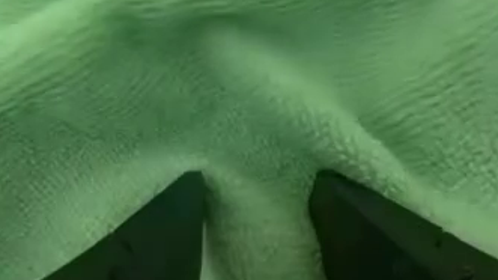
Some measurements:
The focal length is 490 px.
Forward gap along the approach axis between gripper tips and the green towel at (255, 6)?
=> Looks like 1.1 centimeters.
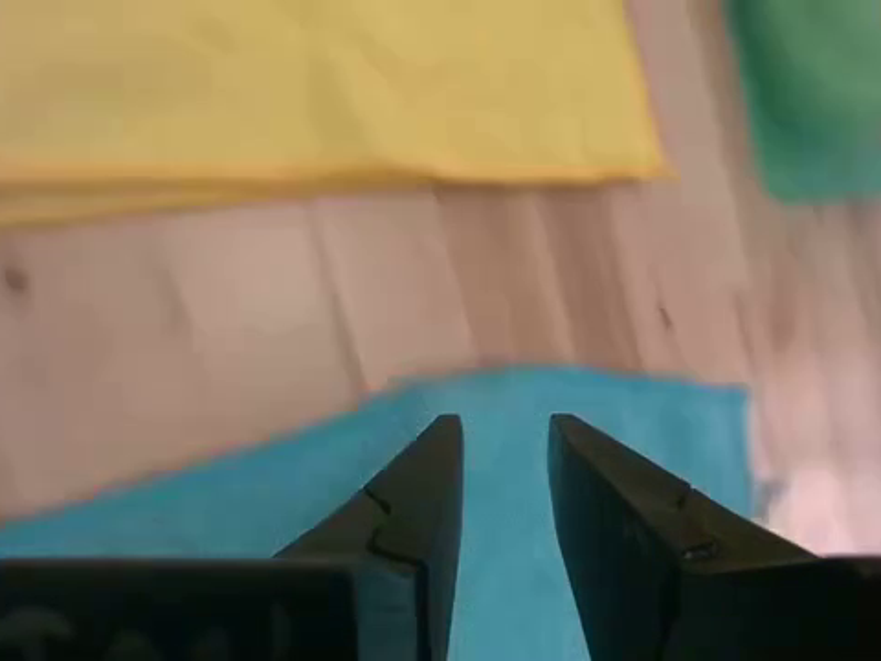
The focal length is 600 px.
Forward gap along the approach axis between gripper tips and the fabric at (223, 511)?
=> Looks like 3.5 centimeters.
